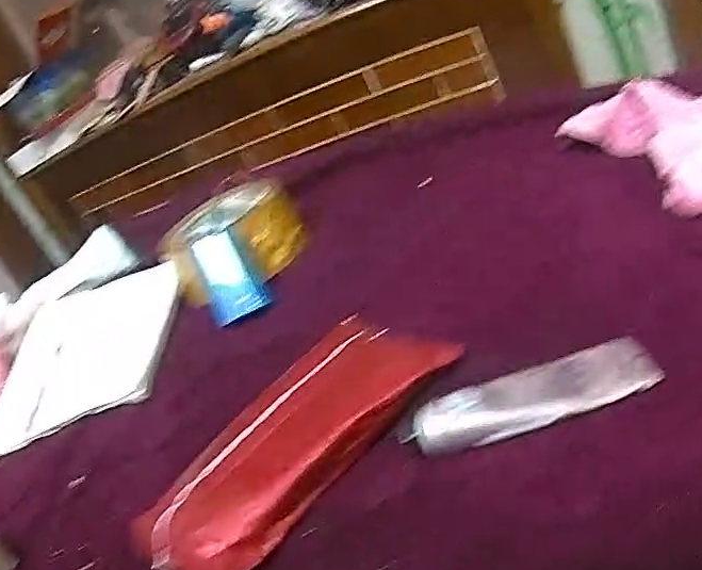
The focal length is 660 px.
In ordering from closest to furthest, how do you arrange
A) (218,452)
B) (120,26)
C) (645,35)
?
(218,452) < (645,35) < (120,26)

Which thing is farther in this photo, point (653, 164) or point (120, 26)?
point (120, 26)

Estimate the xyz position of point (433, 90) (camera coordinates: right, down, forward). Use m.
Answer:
(0.145, -0.353, 1.134)

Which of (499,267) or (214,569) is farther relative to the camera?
(499,267)

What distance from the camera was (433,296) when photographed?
1.253ft

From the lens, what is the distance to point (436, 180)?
0.516 meters

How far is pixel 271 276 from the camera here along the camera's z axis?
49.1cm

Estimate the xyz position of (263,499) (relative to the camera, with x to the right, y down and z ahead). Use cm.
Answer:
(-3.7, 9.0, 26.6)

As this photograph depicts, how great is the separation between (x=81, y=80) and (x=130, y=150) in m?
0.241

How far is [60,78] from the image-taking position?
1303mm

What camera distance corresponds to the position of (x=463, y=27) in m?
1.065

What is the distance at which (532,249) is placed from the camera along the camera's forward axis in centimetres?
38.2

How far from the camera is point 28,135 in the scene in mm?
1347

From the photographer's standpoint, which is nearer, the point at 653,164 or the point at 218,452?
the point at 218,452

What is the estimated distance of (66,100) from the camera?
1.318m

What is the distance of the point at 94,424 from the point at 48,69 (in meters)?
1.127

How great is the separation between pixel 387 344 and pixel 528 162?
22.9 centimetres

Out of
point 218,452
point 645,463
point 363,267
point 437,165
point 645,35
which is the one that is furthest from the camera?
point 645,35

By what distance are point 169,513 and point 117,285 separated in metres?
0.344

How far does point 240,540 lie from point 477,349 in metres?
0.151

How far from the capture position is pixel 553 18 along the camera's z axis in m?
1.029

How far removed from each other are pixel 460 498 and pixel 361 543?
0.045 metres

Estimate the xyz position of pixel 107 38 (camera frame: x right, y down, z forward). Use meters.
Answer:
(-0.560, -0.611, 1.412)
